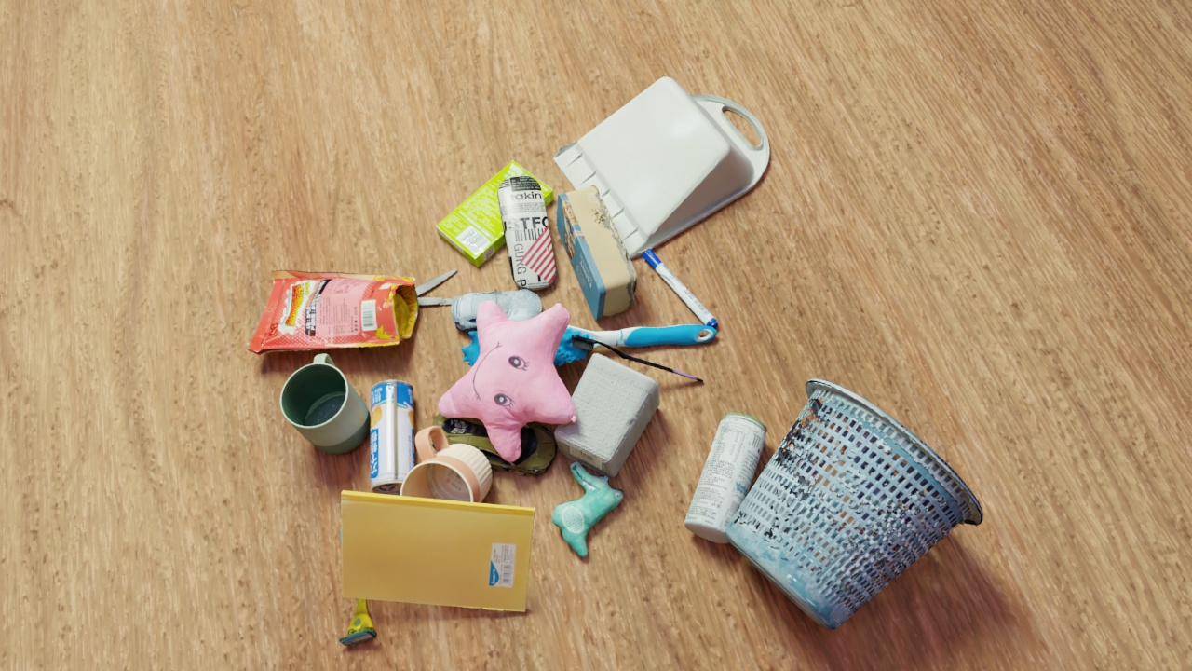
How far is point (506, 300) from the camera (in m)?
1.121
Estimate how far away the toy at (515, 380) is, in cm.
100.5
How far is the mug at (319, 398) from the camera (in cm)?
105.3
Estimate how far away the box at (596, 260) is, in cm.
113.7
